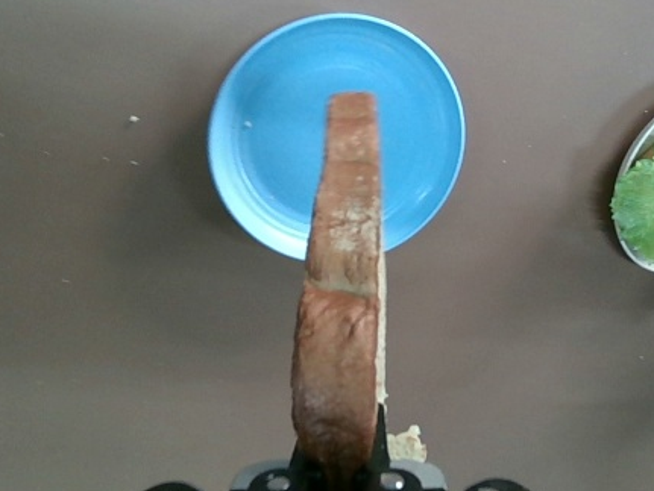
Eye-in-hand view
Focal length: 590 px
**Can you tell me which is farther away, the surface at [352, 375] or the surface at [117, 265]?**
The surface at [117, 265].

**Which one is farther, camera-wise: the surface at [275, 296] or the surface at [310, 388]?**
The surface at [275, 296].

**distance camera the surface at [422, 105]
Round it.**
~18 inches.

